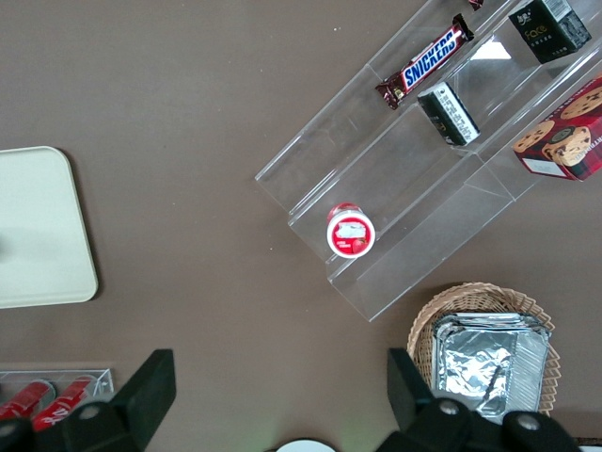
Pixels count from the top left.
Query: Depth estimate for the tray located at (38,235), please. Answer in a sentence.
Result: In camera coordinates, the tray located at (38,235) has a depth of 24.0 inches.
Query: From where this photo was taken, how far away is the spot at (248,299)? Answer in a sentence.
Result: The distance between the camera and the spot at (248,299) comes out to 24.6 inches.
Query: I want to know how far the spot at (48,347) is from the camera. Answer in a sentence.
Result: The spot at (48,347) sits 25.9 inches from the camera.
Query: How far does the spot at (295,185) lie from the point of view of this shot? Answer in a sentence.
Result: From where the picture was taken, the spot at (295,185) is about 22.7 inches away.
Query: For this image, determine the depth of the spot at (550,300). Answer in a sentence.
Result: The z-distance from the camera to the spot at (550,300) is 23.7 inches.
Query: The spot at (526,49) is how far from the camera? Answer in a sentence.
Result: The spot at (526,49) sits 18.7 inches from the camera.
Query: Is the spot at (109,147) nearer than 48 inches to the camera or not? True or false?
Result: True
